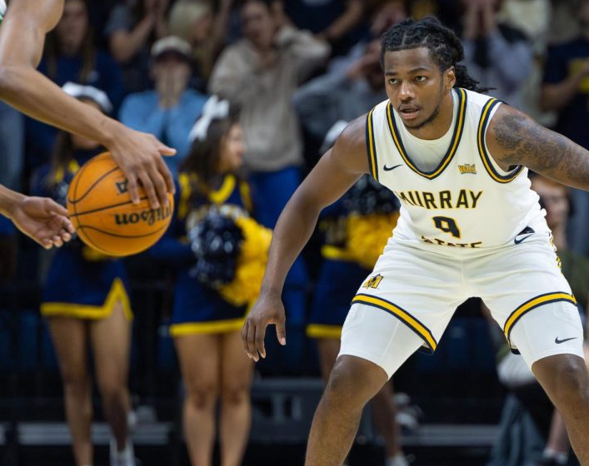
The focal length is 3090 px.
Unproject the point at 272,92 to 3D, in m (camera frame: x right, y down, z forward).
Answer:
(-0.15, -0.98, 21.57)

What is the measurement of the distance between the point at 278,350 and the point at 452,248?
9580 mm

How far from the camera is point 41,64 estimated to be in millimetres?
22014

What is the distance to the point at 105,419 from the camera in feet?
67.3

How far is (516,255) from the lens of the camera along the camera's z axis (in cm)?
1096

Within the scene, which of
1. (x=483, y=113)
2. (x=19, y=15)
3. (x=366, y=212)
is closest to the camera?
(x=19, y=15)

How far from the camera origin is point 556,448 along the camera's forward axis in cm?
1794

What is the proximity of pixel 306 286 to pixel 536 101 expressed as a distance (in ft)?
8.82

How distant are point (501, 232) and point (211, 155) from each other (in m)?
7.82

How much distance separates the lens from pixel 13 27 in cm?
857

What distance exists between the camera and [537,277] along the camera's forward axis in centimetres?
1088

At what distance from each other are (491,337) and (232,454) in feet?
7.09

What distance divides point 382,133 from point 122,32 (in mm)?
12688

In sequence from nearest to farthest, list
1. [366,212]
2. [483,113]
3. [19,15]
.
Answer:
[19,15] → [483,113] → [366,212]

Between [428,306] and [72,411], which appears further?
[72,411]

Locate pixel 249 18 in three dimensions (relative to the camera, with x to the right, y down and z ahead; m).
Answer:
(-0.31, -1.49, 21.54)

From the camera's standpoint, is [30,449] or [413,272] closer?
[413,272]

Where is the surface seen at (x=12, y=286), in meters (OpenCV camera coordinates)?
(-1.92, 0.36, 20.94)

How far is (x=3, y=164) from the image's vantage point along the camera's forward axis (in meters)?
21.7

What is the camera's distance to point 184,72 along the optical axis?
21137 millimetres

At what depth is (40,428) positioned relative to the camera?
819 inches

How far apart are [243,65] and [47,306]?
3.57m

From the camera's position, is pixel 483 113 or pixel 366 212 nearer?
pixel 483 113
